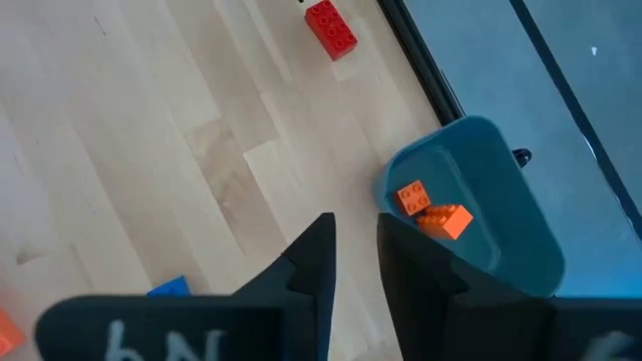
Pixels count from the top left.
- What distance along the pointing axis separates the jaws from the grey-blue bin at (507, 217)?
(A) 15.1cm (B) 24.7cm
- B
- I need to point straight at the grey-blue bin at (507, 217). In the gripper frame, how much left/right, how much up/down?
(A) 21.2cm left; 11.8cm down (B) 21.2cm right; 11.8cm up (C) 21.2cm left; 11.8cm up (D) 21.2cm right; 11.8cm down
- D
